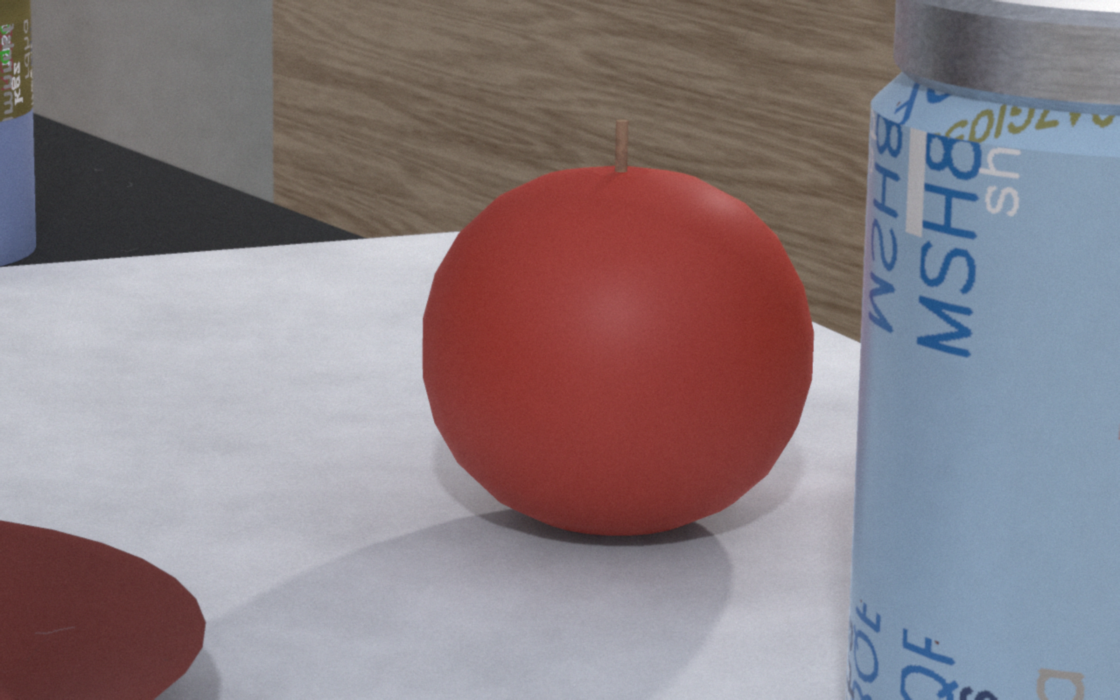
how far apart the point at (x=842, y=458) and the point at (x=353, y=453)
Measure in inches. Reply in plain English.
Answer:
The vector from the point at (x=842, y=458) to the point at (x=353, y=453) has a length of 4.2 inches.
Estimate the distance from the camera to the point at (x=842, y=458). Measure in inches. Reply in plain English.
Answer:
The z-distance from the camera to the point at (x=842, y=458) is 27.2 inches.
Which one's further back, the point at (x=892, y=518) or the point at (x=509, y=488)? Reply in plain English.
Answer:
Measured from the camera, the farther of the point at (x=892, y=518) and the point at (x=509, y=488) is the point at (x=509, y=488).
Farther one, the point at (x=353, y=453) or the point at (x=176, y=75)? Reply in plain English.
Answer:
Of the pair the point at (x=353, y=453) and the point at (x=176, y=75), the one farther out is the point at (x=176, y=75).
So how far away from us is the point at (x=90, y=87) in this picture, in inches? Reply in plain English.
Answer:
Measured from the camera, the point at (x=90, y=87) is 137.1 inches away.
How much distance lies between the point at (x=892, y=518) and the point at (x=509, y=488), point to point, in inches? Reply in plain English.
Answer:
Taking depth into account, the point at (x=892, y=518) and the point at (x=509, y=488) are 5.8 inches apart.
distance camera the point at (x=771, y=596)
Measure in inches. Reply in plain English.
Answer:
Relative to the camera, the point at (x=771, y=596) sits at a depth of 23.5 inches.
